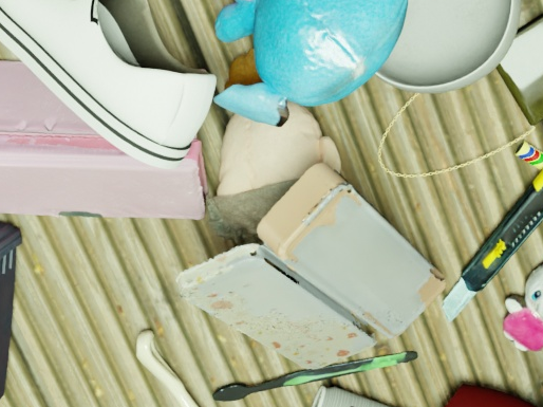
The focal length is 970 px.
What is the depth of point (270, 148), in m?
0.75
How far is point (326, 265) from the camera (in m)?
0.74
